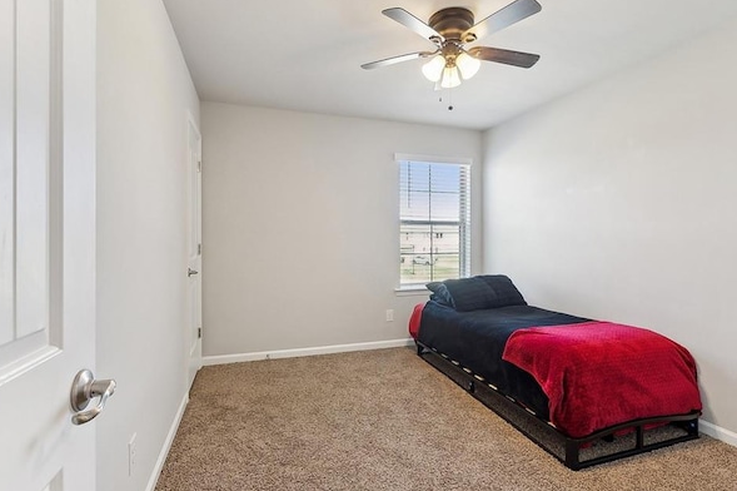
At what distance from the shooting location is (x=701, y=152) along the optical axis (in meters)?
2.28

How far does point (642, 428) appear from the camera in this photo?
208 centimetres

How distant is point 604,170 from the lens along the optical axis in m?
2.92

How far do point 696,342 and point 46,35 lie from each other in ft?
10.5

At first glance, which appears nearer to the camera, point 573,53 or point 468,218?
point 573,53

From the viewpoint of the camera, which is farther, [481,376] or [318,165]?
[318,165]

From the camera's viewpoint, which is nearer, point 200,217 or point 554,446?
point 554,446

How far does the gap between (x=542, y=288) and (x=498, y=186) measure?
1.25m

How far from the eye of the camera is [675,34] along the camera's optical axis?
226cm

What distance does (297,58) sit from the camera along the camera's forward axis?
2.64m

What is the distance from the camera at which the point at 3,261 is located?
49 centimetres

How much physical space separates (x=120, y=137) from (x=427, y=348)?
9.77 feet

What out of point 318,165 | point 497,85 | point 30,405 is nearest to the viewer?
point 30,405

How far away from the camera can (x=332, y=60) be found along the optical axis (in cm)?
268

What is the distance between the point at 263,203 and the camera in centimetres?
366

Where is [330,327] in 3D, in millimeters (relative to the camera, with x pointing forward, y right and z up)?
(3881, -377, -830)

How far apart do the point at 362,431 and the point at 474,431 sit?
0.69 meters

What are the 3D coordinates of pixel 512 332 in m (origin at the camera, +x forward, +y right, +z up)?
(2.55, 0.97, -0.59)

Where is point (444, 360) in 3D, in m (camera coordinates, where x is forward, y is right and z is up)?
(3.34, 0.67, -1.00)

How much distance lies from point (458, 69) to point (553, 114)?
1675 millimetres

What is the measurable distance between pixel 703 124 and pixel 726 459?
1.91 m

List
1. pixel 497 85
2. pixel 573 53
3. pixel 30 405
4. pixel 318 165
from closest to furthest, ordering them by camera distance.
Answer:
pixel 30 405 → pixel 573 53 → pixel 497 85 → pixel 318 165

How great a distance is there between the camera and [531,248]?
3.73 m
